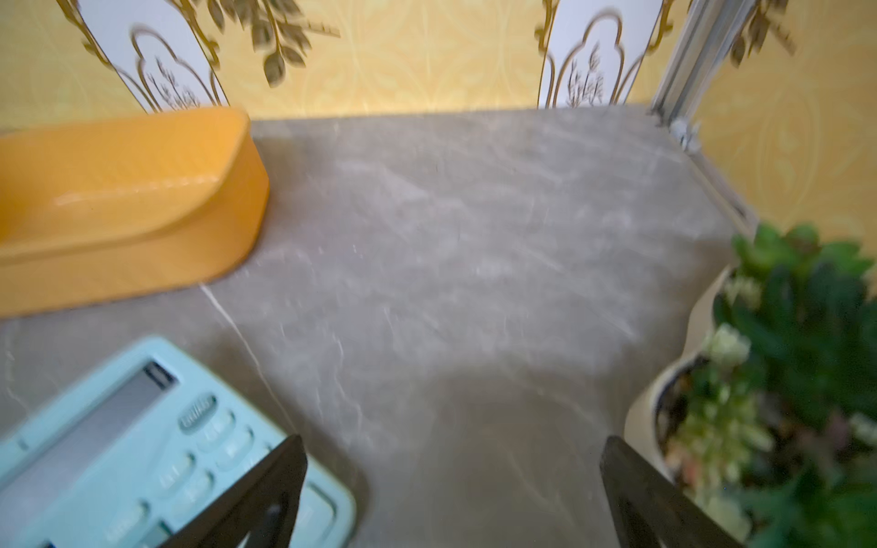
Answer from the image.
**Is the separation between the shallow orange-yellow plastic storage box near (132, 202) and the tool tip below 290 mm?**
no

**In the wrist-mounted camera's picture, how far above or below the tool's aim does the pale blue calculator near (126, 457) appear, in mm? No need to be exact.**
down 49 mm

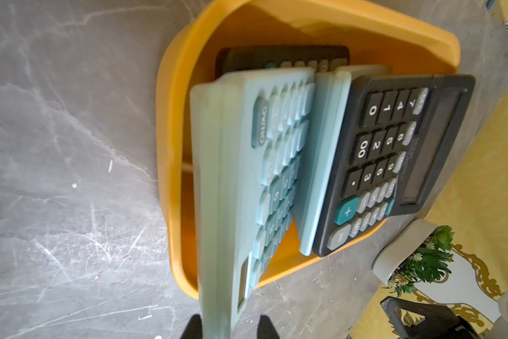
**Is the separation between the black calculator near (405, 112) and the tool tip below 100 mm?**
no

